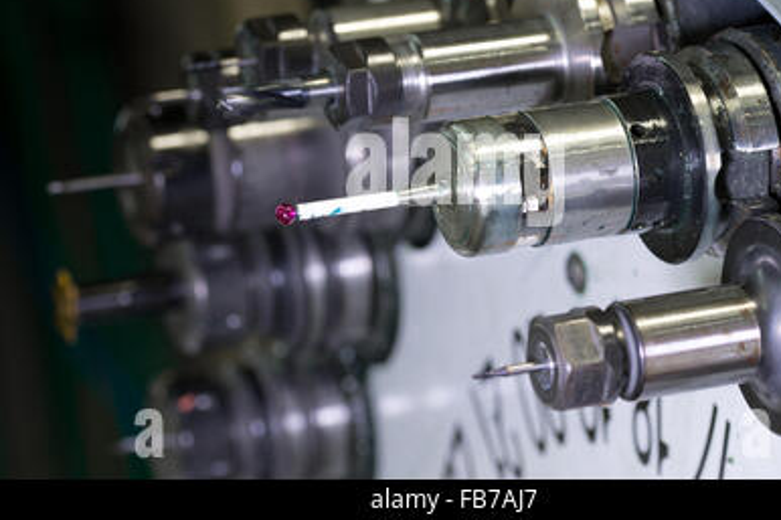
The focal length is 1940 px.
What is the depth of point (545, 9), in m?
0.645
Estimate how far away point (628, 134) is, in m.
0.566
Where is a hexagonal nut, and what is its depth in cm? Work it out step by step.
Pixel: (573, 359)
Edges: (557, 316), (589, 403)
Size in the image = sqrt((589 - 557)^2 + (403 - 316)^2) = 93 px
True size ≈ 2.6 cm
Depth = focal length * true size / size in the image = 1940 * 2.6 / 93 = 54.2 cm
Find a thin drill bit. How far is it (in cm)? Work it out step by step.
Pixel: (514, 371)
Edges: (474, 375), (551, 365)
Size in the image = sqrt((551 - 474)^2 + (375 - 365)^2) = 78 px
True size ≈ 2.2 cm
Depth = focal length * true size / size in the image = 1940 * 2.2 / 78 = 54.7 cm
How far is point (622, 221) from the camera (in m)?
0.575
